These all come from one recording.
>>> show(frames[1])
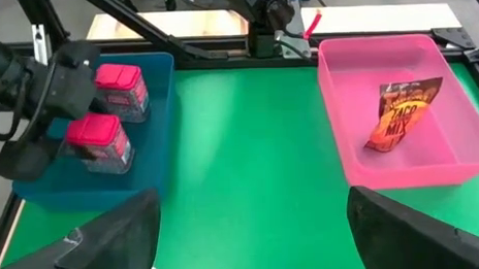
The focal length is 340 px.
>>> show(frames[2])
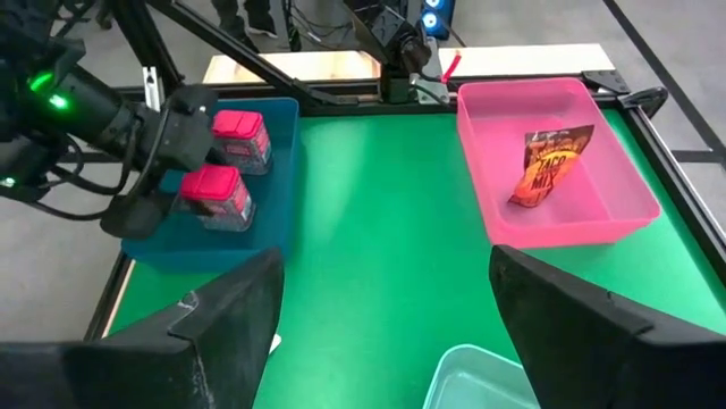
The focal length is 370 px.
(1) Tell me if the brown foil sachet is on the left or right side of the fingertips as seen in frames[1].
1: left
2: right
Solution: 2: right
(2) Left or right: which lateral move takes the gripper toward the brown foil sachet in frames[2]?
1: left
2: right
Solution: 2: right
